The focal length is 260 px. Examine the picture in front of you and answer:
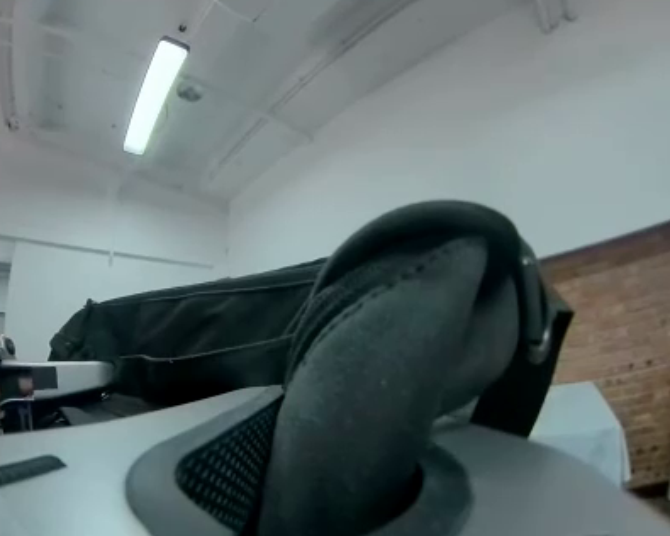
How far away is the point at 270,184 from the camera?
2644 millimetres

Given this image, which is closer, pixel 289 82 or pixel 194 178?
pixel 289 82

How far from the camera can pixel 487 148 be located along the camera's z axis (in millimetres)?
1309

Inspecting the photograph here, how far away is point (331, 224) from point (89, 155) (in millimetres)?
2815

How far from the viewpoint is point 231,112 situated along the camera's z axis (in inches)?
77.91

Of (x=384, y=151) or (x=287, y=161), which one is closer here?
(x=384, y=151)

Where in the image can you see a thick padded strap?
[377,384]

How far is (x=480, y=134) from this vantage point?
1331 millimetres

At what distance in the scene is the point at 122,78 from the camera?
139.4 centimetres

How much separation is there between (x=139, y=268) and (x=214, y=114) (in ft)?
5.829

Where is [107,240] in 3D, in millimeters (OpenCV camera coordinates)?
(-2364, -305, 2076)

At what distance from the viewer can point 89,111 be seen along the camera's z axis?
5.017 ft

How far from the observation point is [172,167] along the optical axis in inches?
96.71

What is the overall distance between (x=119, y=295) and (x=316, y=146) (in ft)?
8.152

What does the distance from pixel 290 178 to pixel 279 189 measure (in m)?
0.191

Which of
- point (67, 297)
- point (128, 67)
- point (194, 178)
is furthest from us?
point (194, 178)

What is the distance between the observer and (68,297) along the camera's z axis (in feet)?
5.619

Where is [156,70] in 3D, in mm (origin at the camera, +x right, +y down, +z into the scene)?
(-1061, -1240, 1122)
